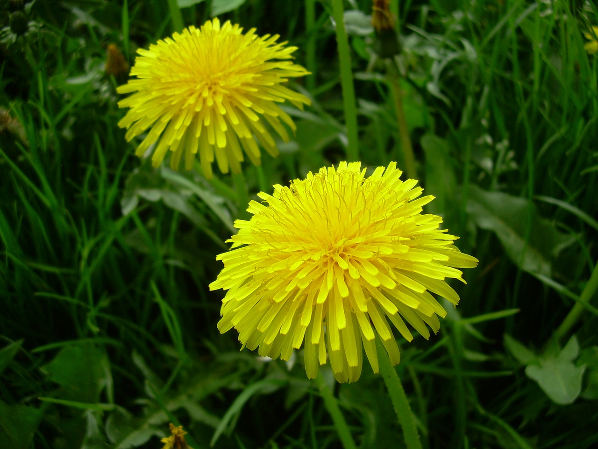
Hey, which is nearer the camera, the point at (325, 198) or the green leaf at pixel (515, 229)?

The point at (325, 198)

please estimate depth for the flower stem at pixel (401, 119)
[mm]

Roughly 177 mm

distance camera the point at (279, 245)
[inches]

Roughly 5 in

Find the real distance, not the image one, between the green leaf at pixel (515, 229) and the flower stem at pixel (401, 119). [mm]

Roughly 41 mm

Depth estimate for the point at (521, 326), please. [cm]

Roughly 17 cm

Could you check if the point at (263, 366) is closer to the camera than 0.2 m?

Yes

